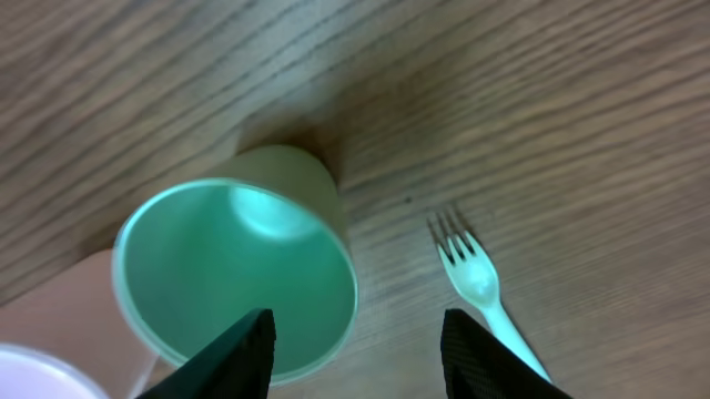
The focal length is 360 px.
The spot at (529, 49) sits 16 centimetres from the camera.
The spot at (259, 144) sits 18 centimetres from the camera.
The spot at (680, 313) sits 22 centimetres from the camera.
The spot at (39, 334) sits 13 centimetres from the camera.
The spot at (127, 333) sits 15 centimetres from the camera.
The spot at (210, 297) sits 15 centimetres from the camera.
